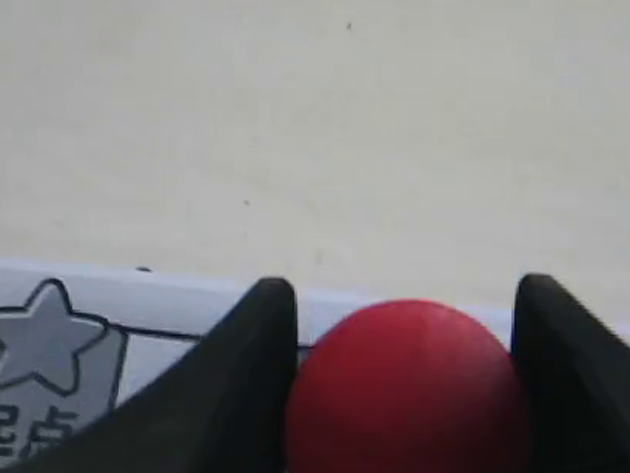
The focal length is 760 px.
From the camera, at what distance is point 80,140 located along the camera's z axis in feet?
0.933

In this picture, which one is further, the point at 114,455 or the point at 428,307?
the point at 428,307

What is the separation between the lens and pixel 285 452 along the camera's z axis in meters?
0.106

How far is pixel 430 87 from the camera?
29.4 centimetres

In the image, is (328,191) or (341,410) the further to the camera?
(328,191)

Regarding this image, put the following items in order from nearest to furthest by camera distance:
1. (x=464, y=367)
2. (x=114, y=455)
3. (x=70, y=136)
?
(x=114, y=455) → (x=464, y=367) → (x=70, y=136)

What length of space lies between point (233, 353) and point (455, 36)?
237 millimetres

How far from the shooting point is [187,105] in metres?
0.289

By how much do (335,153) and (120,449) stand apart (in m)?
0.220

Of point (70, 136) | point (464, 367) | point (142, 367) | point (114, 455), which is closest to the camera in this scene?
point (114, 455)

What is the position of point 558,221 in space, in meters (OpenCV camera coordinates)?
(0.091, -0.005, 0.281)

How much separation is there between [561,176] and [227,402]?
23.2 cm

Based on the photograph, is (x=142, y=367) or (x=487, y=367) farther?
(x=142, y=367)

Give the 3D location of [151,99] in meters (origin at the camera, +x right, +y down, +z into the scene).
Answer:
(-0.061, -0.052, 0.289)

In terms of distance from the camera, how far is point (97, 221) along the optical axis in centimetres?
27.7

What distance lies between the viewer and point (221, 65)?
11.57 inches

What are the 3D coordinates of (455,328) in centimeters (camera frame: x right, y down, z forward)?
(1.9, 1.2, 10.3)

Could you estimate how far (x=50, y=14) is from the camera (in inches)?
11.72

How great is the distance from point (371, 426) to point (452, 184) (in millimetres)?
192

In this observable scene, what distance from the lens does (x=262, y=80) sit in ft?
0.960

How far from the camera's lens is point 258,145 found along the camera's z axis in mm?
286

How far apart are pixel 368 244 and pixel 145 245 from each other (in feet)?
0.258

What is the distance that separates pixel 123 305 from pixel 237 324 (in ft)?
0.581
